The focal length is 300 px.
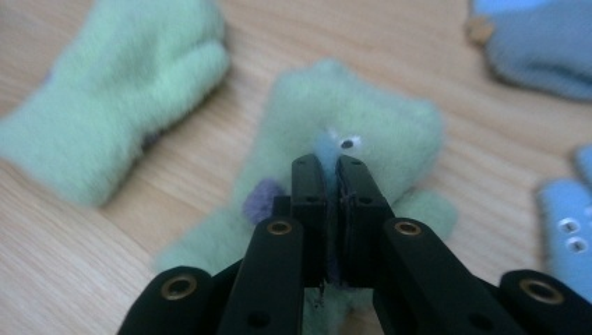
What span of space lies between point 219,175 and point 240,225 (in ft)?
0.122

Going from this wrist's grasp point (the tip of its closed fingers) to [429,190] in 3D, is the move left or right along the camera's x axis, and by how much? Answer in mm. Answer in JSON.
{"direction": "right", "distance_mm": 47}

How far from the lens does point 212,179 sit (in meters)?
0.130

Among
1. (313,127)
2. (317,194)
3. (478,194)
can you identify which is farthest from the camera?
(478,194)

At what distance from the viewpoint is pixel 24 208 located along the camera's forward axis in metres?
0.125

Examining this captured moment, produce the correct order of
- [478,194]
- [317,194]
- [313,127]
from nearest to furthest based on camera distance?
1. [317,194]
2. [313,127]
3. [478,194]

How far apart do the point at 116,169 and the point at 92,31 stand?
0.231 ft

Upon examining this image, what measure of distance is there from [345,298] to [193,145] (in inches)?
3.63

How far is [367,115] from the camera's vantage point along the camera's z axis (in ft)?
0.309

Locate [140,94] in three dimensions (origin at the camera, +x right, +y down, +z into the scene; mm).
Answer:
(-64, -31, 125)

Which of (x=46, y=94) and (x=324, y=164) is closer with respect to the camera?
(x=324, y=164)

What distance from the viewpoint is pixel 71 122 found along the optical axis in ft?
0.387

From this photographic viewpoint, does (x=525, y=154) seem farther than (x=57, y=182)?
Yes

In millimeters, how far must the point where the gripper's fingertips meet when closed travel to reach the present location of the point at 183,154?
65

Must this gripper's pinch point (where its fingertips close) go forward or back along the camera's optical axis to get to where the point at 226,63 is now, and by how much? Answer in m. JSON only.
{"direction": "forward", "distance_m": 0.022}

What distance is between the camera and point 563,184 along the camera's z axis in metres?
0.118

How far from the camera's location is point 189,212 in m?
0.124

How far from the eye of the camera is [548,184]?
12.3 centimetres

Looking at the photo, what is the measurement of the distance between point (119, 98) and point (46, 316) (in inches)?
3.33

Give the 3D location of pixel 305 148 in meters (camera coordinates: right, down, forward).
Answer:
(0.003, -0.006, 0.099)

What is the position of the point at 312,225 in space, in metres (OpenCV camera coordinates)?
(0.004, 0.014, 0.075)

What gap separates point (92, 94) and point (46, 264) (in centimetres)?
6.9

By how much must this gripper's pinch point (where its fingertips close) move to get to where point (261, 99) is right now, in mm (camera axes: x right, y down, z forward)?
(-25, -41, 35)

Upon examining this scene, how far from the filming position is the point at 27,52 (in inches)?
6.34

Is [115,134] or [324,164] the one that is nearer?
[324,164]

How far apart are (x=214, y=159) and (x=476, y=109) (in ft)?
0.408

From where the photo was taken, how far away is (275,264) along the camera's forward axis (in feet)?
0.191
